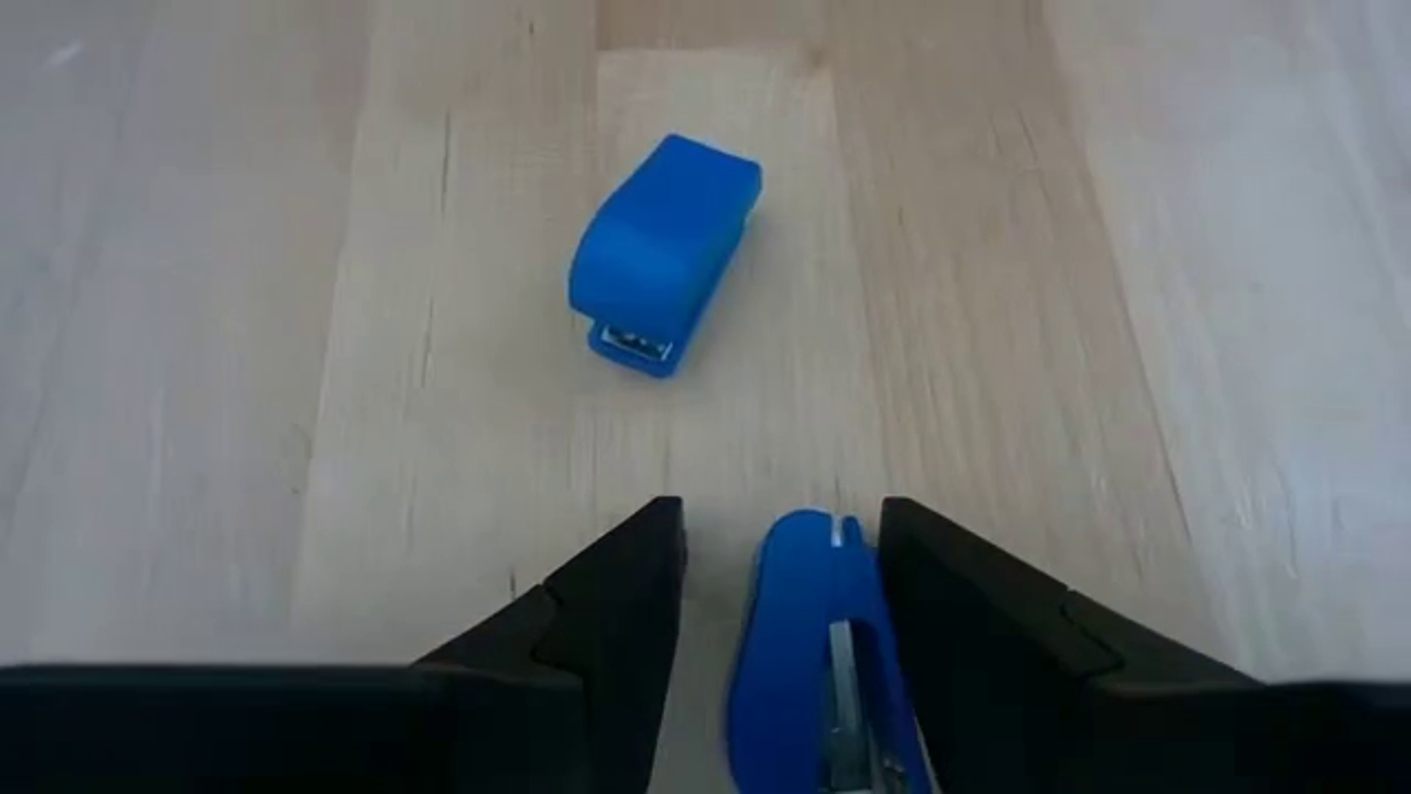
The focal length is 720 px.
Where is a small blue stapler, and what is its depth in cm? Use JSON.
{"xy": [664, 232], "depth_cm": 10.3}
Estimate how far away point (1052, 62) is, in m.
0.143
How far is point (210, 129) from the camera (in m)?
0.138
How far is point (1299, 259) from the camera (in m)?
0.128
